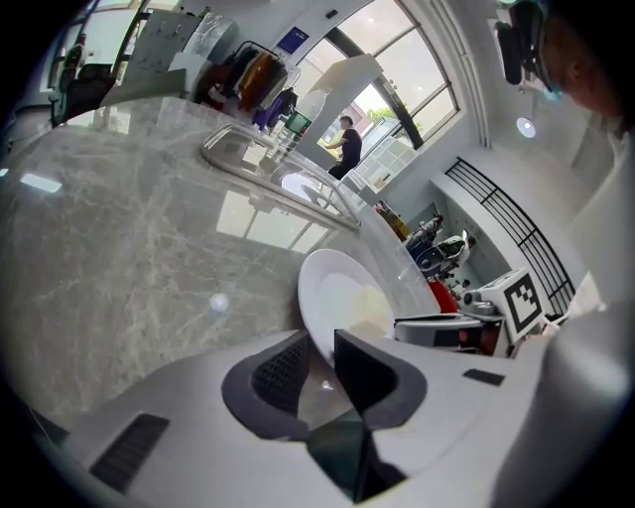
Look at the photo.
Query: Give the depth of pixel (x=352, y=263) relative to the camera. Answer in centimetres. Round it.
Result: about 19 cm
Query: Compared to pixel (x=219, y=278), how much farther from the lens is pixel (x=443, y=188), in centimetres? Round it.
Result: about 334 cm
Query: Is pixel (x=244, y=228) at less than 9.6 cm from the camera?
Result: no
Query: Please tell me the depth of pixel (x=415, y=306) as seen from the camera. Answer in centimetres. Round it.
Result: about 33 cm
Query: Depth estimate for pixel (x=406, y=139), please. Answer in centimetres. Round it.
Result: about 303 cm
